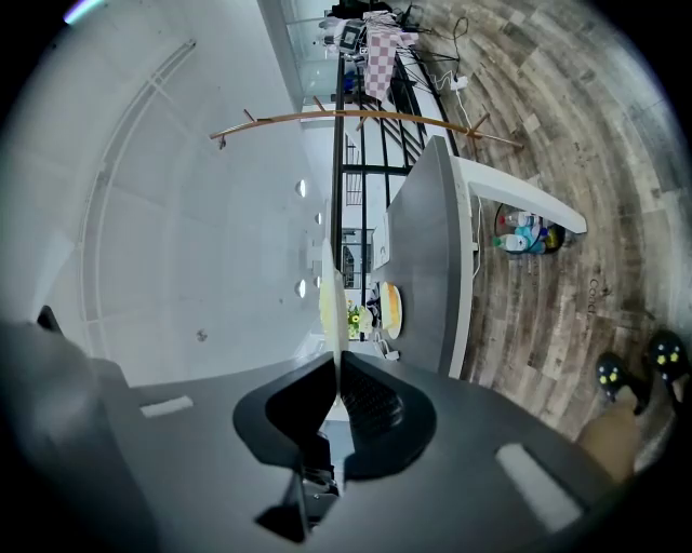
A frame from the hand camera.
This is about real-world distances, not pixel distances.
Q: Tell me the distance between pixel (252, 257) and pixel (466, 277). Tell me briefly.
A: 471.8 cm or so.
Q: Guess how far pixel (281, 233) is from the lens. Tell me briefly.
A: 567.3 cm.
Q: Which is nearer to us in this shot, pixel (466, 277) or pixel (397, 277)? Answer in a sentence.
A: Pixel (466, 277) is closest.
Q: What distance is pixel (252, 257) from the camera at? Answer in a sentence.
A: Pixel (252, 257) sits about 411.5 cm away.
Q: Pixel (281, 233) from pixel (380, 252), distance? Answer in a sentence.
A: That's roughly 569.1 cm.
